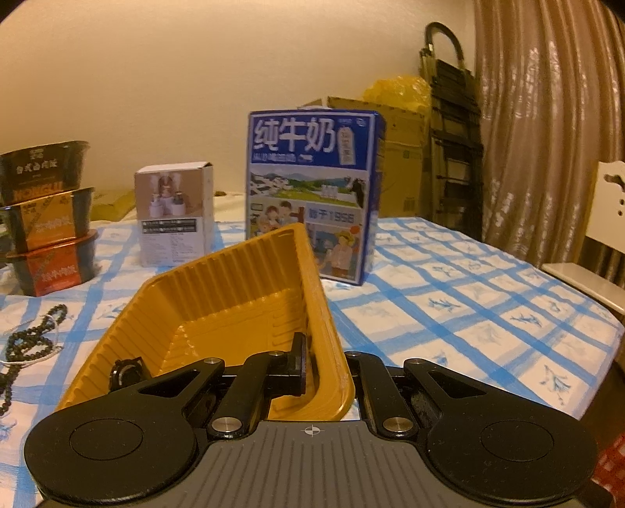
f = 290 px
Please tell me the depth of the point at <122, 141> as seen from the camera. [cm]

around 99.4 cm

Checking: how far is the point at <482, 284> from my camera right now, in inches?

around 19.8 in

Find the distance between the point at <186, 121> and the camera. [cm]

around 108.2 cm

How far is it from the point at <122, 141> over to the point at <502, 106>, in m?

around 2.067 m

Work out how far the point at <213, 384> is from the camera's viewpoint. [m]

around 0.077 m

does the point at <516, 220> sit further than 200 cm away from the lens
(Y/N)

N

